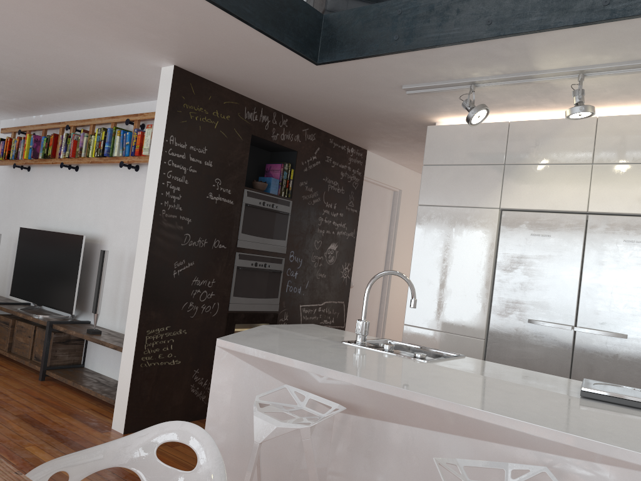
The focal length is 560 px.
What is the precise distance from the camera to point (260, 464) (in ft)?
7.46

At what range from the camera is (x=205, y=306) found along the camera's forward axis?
13.7 ft

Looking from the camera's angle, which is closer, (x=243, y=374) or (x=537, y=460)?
(x=537, y=460)

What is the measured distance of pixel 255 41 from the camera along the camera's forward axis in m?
3.18

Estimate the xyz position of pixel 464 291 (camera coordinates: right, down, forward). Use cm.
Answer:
(103, 36, 395)

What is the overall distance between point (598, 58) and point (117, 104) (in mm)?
4003

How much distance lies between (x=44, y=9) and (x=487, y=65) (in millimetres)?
2505

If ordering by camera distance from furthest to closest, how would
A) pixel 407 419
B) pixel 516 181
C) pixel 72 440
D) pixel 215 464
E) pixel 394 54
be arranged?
pixel 516 181 > pixel 72 440 > pixel 394 54 > pixel 407 419 > pixel 215 464

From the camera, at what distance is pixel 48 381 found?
4.75m

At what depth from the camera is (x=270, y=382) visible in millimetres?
2515

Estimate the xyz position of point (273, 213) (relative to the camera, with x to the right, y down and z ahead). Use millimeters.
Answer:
(-397, -229, 4669)

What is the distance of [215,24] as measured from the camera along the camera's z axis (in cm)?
302

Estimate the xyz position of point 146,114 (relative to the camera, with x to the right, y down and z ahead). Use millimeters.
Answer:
(-1437, -1043, 4591)

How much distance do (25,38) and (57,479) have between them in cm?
273

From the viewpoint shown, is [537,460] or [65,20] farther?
[65,20]

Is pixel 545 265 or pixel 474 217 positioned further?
pixel 474 217

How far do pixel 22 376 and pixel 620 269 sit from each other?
473 cm

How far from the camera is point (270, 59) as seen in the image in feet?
11.3

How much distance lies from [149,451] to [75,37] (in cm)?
276

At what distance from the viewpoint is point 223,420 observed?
2.61 meters

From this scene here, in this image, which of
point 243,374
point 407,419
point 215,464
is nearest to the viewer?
point 215,464

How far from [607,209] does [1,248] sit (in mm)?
6088

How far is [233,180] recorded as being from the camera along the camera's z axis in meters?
4.29
